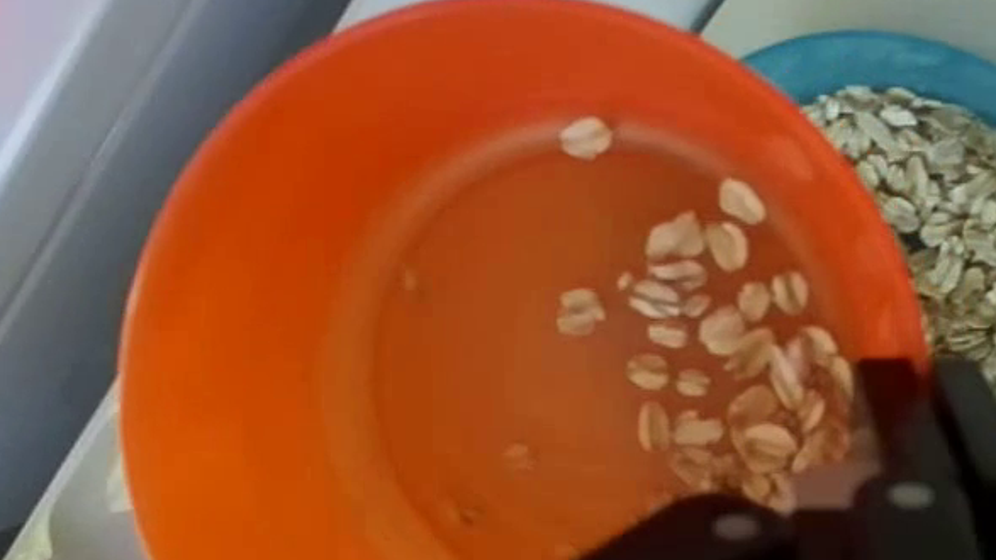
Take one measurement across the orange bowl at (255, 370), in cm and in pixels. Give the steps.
True size ≈ 11.3 cm
Opposite edges: (125, 467), (831, 148)
Size in the image = sqrt((831 - 125)^2 + (467 - 148)^2) = 775 px
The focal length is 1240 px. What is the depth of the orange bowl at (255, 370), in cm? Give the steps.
Distance from the camera = focal length * true size / size in the image = 1240 * 11.3 / 775 = 18.1 cm
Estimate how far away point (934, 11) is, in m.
0.308
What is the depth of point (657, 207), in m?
0.195
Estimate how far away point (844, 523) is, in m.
0.129
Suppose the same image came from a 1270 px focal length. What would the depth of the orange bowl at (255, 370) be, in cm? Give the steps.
Distance from the camera = focal length * true size / size in the image = 1270 * 11.3 / 775 = 18.5 cm
